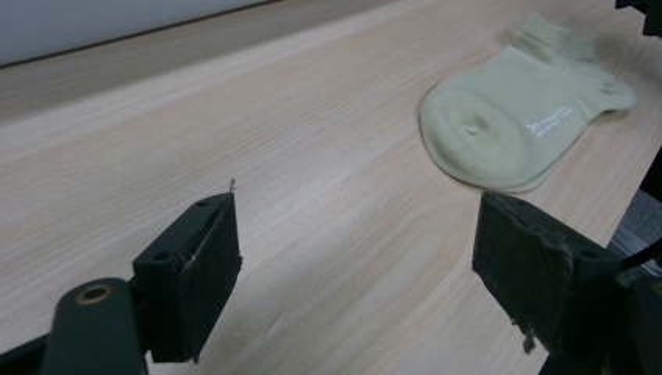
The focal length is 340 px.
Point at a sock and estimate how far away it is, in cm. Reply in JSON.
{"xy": [509, 111], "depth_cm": 23.3}
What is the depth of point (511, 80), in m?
0.257
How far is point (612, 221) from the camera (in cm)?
20.1
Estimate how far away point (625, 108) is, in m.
0.279
